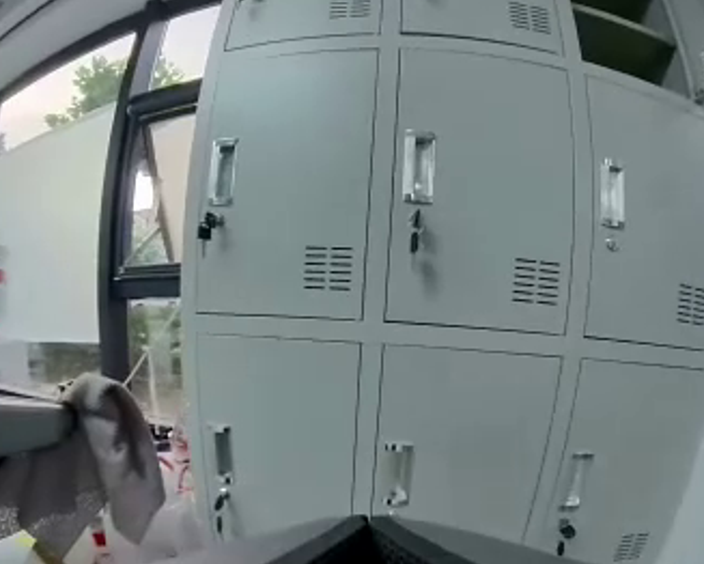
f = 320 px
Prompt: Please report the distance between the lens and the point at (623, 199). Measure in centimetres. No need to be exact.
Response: ~41cm

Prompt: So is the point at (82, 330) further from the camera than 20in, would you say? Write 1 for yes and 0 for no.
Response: 1

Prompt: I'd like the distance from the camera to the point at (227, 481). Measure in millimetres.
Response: ~462mm

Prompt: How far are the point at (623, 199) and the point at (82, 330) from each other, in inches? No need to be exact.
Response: ~75in

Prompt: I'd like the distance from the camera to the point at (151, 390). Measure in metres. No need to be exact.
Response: ~1.28m

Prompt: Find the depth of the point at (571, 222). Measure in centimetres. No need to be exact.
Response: ~42cm

